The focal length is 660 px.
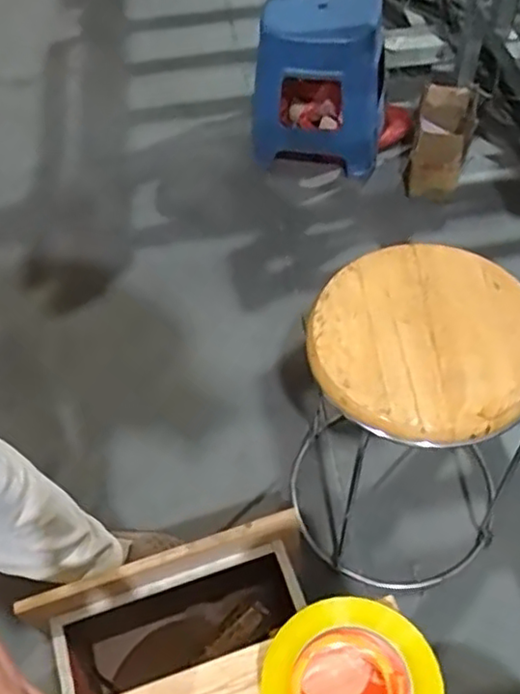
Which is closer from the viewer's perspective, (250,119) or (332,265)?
(332,265)

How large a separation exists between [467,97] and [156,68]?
923 millimetres

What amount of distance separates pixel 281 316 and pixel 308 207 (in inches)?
14.21

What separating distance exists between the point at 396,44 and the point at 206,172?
64.0cm

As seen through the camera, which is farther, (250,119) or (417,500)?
(250,119)

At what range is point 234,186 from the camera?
1708mm

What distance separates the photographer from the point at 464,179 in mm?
1723

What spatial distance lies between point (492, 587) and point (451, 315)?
0.509 metres

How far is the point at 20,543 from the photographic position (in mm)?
866

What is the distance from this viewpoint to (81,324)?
141.1cm

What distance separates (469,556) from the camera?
1.052 meters

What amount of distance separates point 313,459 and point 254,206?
0.749 metres

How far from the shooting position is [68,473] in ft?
3.784

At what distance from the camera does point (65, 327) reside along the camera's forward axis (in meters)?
1.411

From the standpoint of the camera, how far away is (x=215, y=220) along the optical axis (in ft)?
5.387

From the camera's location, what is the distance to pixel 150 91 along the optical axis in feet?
6.267

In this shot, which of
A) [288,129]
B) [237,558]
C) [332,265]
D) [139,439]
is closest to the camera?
[237,558]

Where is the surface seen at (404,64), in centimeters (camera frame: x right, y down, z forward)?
(39.0, -75.5, 183.7)

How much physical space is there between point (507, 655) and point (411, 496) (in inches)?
11.43

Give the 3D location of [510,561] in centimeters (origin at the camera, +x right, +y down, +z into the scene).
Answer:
(41.8, 35.7, 106.1)

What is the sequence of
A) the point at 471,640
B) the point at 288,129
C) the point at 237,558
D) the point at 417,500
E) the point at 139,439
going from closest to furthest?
the point at 237,558, the point at 471,640, the point at 417,500, the point at 139,439, the point at 288,129

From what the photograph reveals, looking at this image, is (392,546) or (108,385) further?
(108,385)

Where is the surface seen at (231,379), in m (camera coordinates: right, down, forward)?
(-0.058, 0.067, 1.317)
